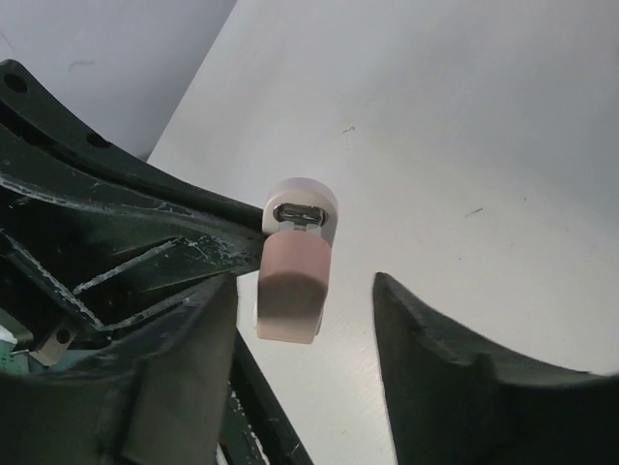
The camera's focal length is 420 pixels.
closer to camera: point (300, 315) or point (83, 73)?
Point (300, 315)
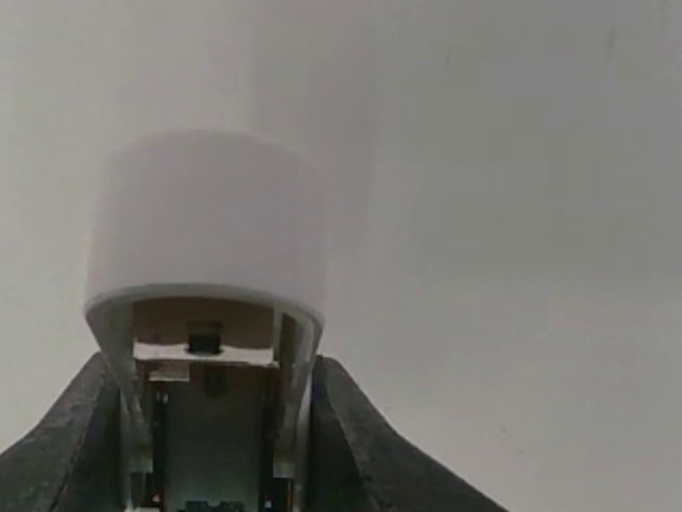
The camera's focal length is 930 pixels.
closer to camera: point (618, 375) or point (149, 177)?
Point (149, 177)
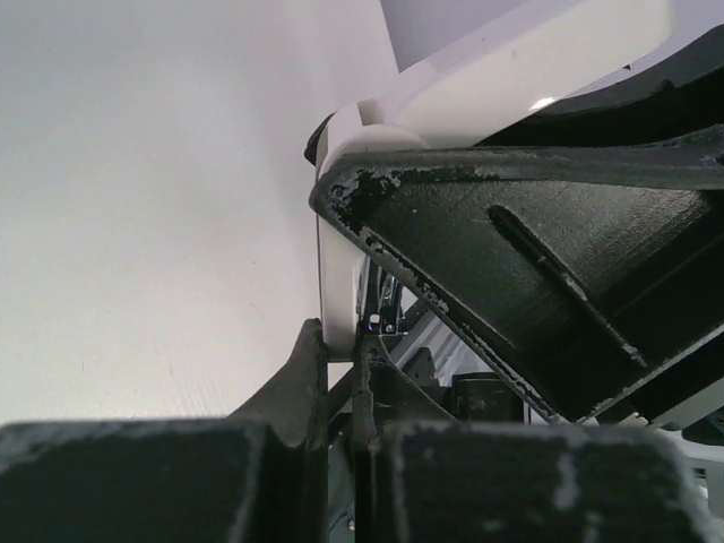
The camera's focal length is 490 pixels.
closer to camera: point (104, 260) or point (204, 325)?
Point (104, 260)
